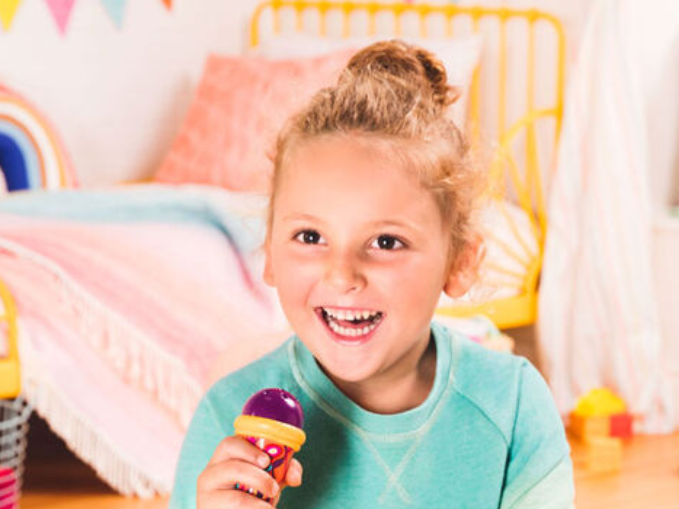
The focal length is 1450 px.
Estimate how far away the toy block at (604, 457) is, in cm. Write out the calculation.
Edges: (584, 453), (623, 453)
Real size ≈ 8.2 cm
Apparent size = 623 - 584 = 39 px
Depth = focal length × real size / apparent size = 1450 × 8.2 / 39 = 304.9 cm
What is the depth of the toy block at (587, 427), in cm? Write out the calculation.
Edges: (568, 427), (610, 427)
Real size ≈ 9.4 cm
Apparent size = 610 - 568 = 42 px
Depth = focal length × real size / apparent size = 1450 × 9.4 / 42 = 324.5 cm
